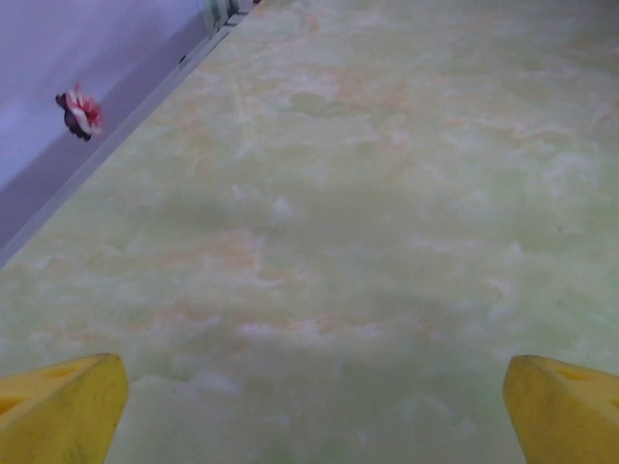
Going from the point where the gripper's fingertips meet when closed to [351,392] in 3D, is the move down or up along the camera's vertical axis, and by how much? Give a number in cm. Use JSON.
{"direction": "down", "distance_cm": 3.0}

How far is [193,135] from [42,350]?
155 millimetres

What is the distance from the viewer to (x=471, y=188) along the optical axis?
7.90 inches

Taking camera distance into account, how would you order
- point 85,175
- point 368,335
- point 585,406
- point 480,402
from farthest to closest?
point 85,175 > point 368,335 > point 480,402 > point 585,406

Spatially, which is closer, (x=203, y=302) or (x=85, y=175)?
(x=203, y=302)

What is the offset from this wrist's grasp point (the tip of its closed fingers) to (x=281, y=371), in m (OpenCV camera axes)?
(-0.012, 0.025, 0.053)

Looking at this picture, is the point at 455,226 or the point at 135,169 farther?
the point at 135,169

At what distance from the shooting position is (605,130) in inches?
8.59

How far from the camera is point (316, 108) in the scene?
264 mm

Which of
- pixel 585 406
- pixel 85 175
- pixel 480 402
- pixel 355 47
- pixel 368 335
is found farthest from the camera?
pixel 355 47

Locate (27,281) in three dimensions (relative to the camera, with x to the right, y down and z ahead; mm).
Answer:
(-144, 26, 192)

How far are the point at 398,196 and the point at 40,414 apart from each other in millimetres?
173

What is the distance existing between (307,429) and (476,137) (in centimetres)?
18.6

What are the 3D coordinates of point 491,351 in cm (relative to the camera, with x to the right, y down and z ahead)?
(7.0, 4.6, 14.5)

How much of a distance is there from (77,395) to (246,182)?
6.24 inches

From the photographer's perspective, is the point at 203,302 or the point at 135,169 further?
the point at 135,169

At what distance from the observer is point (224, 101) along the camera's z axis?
28.4 cm

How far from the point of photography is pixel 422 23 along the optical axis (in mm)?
333

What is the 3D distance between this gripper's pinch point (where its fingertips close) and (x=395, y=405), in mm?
61

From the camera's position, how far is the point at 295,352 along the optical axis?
0.502ft

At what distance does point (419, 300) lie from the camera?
0.16 meters

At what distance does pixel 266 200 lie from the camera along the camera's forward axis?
21.1cm

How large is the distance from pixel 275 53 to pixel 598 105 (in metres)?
0.24

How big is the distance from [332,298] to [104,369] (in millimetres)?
99

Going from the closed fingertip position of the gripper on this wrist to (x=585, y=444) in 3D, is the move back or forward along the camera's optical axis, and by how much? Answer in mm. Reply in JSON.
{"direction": "back", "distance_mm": 27}

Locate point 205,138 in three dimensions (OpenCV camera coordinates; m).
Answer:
(-0.070, -0.063, 0.255)

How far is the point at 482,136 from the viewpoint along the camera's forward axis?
22.6cm
